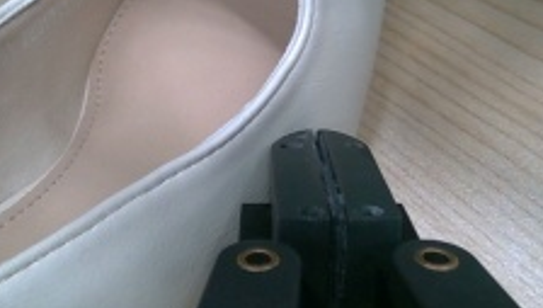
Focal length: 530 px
- Next: the point at (180, 37) or the point at (374, 168), which is closer to the camera? Tell me briefly.
- The closer one is the point at (374, 168).
- Judging from the image, how far is the point at (374, 168) from the point at (56, 195) (cm)? Tell me briefly.
- approx 8.3 cm
- What's the distance between the point at (139, 134) and the point at (381, 117) (cm)? Tell me briefly.
- Approximately 6.2 cm.
